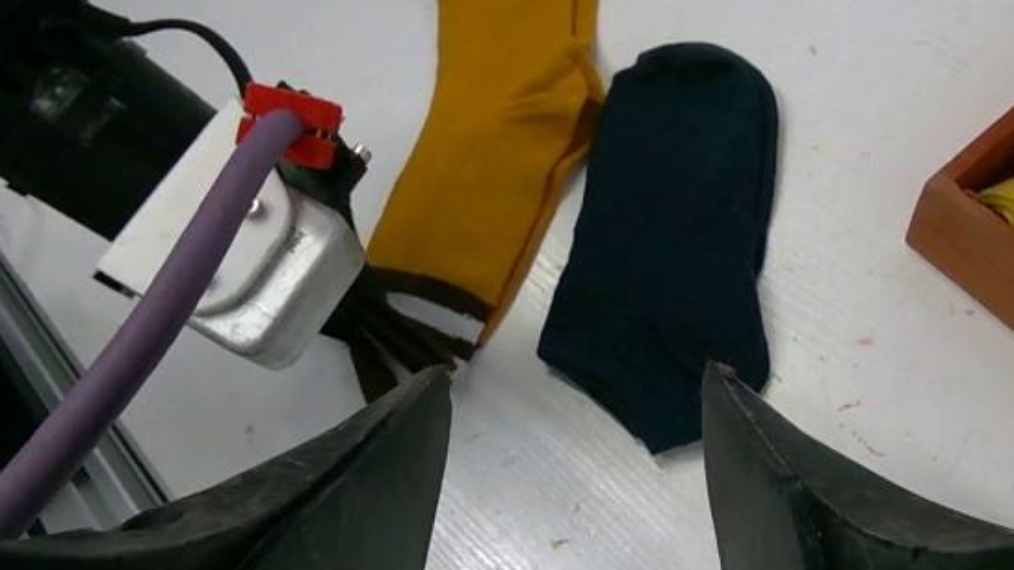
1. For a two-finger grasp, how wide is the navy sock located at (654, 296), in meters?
0.084 m.
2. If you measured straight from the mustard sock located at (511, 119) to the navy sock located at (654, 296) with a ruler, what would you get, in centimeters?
12.5 cm.
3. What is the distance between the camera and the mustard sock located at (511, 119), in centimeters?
36.4 cm.
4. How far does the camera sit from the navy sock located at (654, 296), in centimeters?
30.6 cm.
